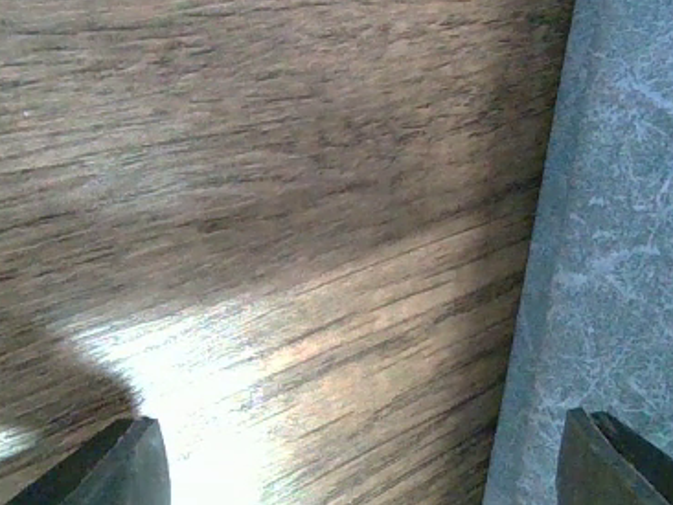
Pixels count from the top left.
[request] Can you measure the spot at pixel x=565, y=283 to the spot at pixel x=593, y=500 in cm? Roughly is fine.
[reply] 3 centimetres
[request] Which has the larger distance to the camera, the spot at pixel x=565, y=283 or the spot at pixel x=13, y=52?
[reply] the spot at pixel x=565, y=283
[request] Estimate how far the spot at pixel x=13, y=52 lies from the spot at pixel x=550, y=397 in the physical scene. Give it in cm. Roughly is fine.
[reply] 9 centimetres
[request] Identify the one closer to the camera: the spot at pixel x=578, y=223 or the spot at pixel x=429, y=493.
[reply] the spot at pixel x=578, y=223
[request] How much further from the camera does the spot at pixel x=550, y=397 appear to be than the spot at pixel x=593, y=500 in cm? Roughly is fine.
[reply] 3 centimetres
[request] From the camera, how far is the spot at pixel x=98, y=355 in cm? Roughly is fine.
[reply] 9 centimetres
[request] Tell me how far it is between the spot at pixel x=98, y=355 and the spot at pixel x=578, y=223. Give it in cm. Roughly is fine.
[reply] 7 centimetres
